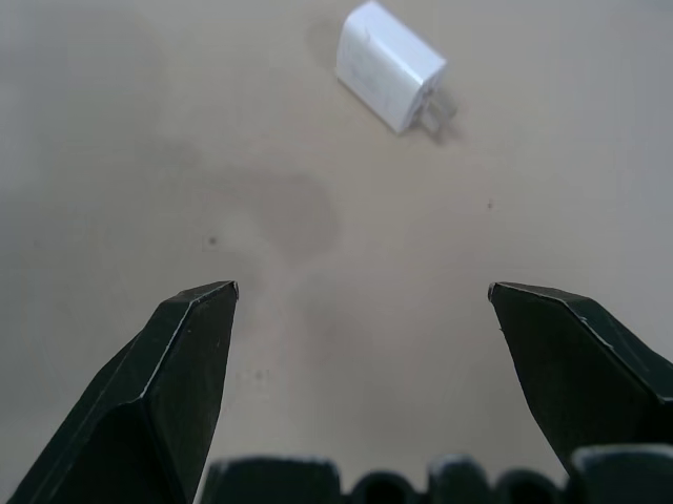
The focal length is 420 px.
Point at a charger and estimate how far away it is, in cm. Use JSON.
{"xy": [389, 65], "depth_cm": 18.5}
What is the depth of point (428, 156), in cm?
20.7
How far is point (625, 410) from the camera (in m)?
0.061
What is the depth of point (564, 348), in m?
0.073
